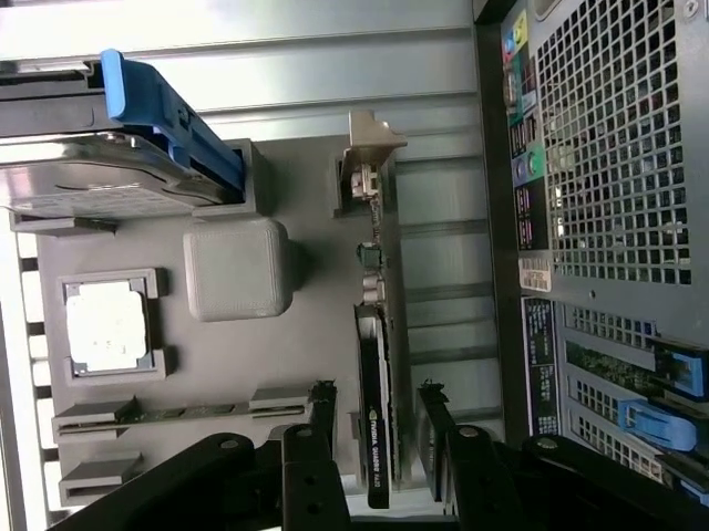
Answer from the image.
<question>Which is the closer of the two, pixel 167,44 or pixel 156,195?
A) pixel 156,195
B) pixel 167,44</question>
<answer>A)</answer>
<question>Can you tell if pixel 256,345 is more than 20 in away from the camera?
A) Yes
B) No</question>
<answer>B)</answer>
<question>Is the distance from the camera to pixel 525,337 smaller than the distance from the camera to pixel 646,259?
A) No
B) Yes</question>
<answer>A)</answer>
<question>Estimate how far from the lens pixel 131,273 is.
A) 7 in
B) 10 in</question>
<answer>B)</answer>
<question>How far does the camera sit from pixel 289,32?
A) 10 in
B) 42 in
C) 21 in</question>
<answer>A)</answer>
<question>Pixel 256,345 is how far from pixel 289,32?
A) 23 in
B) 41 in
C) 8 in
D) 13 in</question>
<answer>C)</answer>
